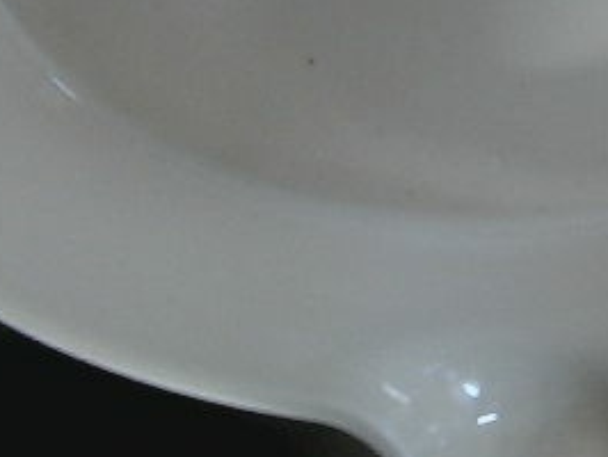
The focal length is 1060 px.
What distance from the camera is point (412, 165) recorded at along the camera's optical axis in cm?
19.9

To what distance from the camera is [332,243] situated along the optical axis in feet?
0.646

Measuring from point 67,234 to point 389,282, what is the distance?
5.4 centimetres

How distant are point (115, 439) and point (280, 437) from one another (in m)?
0.035

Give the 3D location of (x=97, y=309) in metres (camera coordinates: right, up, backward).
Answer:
(-0.029, -0.012, -0.154)

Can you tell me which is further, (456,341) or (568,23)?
(568,23)

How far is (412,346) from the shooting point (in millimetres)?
164

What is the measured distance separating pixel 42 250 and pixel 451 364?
0.063m

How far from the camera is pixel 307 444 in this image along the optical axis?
0.756 ft

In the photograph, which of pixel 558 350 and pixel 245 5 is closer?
pixel 558 350

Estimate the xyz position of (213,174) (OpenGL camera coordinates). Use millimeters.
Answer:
(-16, 10, -202)

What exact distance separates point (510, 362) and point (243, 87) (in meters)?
0.074

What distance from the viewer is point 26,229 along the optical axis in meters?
0.165

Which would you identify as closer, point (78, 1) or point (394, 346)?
point (394, 346)

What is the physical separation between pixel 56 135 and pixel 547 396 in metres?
0.096

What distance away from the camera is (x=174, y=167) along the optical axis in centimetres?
20.2

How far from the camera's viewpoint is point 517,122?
19.5cm

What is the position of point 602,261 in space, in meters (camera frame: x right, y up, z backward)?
(0.051, -0.006, -0.178)

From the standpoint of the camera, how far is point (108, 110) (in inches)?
7.87

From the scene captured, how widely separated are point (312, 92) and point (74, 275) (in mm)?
59

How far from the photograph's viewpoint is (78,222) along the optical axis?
17.5cm
